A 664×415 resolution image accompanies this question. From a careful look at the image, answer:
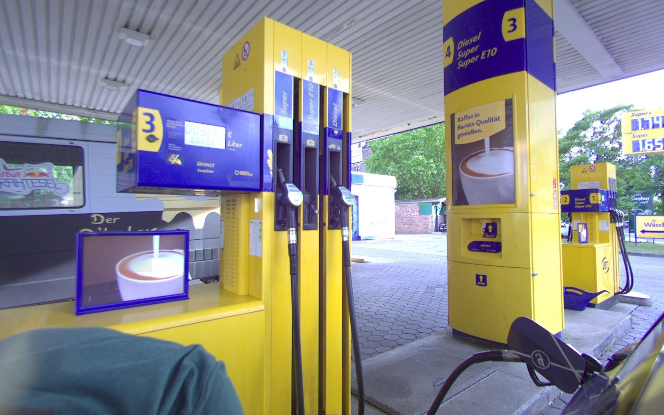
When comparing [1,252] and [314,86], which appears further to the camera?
[1,252]

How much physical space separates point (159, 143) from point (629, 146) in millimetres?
21719

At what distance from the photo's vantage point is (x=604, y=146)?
2238 centimetres

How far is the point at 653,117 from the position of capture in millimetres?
16202

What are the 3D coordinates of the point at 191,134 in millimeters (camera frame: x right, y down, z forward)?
(-491, -239, 1233)

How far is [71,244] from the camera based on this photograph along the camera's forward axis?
426cm

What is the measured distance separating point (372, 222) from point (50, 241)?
21.1 m

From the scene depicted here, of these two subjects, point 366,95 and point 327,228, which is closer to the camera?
point 366,95

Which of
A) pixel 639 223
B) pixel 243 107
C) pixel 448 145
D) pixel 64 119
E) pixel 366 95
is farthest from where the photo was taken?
pixel 639 223

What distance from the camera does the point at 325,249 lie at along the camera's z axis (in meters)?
10.6

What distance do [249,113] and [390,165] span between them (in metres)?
36.0

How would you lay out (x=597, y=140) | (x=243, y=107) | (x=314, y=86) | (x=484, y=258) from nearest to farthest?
(x=243, y=107) → (x=314, y=86) → (x=484, y=258) → (x=597, y=140)

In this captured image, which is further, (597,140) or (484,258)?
(597,140)

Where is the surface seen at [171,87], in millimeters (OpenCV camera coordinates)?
(-552, -396, 1216)

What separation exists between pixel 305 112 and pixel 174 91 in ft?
2.40

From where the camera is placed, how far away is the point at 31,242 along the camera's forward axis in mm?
4017

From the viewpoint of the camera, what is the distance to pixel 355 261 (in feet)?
36.4

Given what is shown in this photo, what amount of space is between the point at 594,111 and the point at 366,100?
1097 inches

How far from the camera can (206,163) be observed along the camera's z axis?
125cm

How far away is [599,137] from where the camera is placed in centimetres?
2436

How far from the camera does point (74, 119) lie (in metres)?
4.51

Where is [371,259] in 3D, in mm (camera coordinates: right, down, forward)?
(1541, 1860, 11917)

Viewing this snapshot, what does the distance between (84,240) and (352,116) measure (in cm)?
408
